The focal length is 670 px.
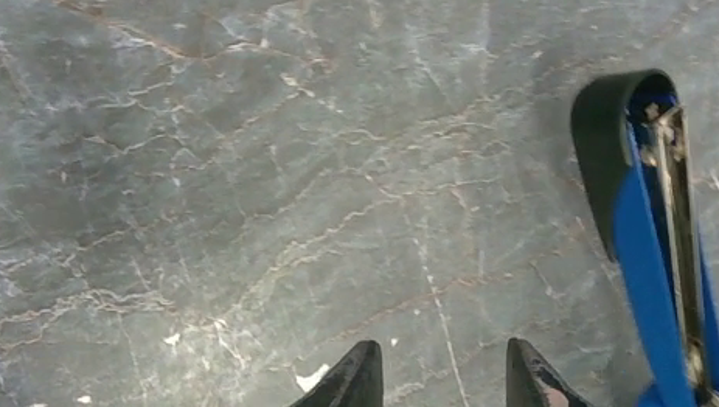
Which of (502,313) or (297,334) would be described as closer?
(297,334)

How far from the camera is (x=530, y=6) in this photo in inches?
9.05

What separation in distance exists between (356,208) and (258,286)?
0.038 m

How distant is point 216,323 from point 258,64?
0.073 m

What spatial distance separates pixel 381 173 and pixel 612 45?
0.359 ft

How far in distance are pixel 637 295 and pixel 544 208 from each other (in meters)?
0.048

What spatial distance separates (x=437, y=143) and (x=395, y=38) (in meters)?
0.036

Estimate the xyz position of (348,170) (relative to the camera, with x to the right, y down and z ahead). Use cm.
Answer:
(-0.3, -1.0, 20.7)

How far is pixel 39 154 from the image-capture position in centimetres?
16.9

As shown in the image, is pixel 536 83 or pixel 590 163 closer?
pixel 590 163

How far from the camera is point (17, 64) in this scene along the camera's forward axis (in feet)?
0.539

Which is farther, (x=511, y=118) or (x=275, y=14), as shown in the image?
(x=511, y=118)

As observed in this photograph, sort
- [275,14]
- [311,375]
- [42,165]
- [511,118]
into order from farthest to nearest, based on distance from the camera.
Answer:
[511,118], [311,375], [275,14], [42,165]

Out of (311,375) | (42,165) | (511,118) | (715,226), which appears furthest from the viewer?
(715,226)

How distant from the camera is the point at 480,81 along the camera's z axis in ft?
0.738

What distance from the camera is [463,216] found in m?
0.231

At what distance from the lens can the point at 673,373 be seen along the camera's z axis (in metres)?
0.236

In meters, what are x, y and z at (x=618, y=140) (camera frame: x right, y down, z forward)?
(0.076, -0.019, 0.192)

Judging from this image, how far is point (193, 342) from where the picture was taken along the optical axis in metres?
0.193

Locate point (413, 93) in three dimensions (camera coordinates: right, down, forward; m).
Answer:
(0.018, -0.034, 0.213)

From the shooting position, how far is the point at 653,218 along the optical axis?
203 millimetres

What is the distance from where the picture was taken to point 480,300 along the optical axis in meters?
0.241

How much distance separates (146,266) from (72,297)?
1.9 cm
